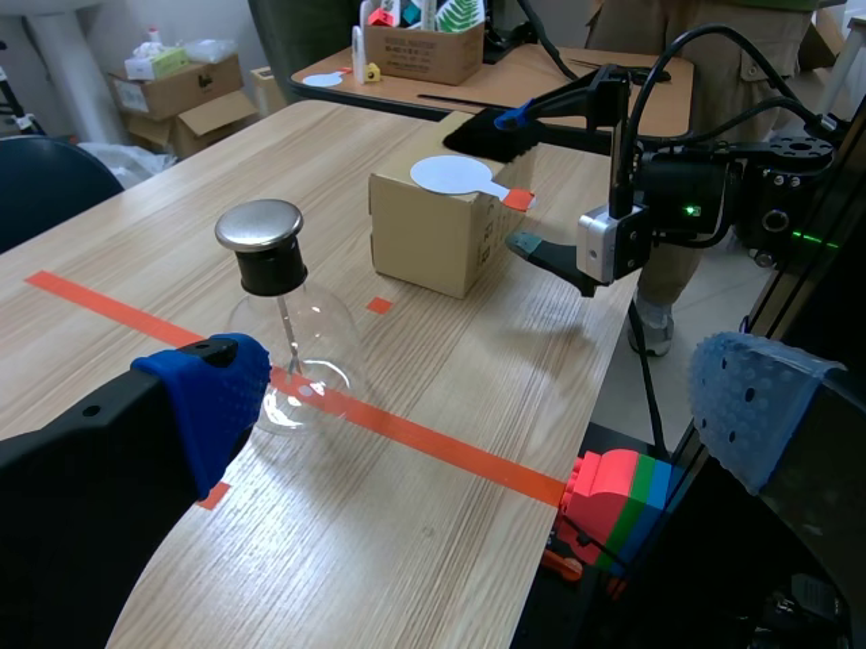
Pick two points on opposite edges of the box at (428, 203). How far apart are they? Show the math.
Real size ≈ 14.3 cm
Opposite edges: (399, 147), (472, 284)
Size in the image = √((472 − 399)² + (284 − 147)²) = 155 px
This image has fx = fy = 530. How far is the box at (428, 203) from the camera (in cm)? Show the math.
Distance from the camera = focal length × real size / size in the image = 530 × 14.3 / 155 = 48.9 cm
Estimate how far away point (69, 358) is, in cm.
43.1
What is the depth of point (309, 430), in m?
0.384
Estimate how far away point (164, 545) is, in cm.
31.9
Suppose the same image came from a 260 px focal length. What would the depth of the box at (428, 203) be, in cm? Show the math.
Distance from the camera = focal length × real size / size in the image = 260 × 14.3 / 155 = 24.0 cm
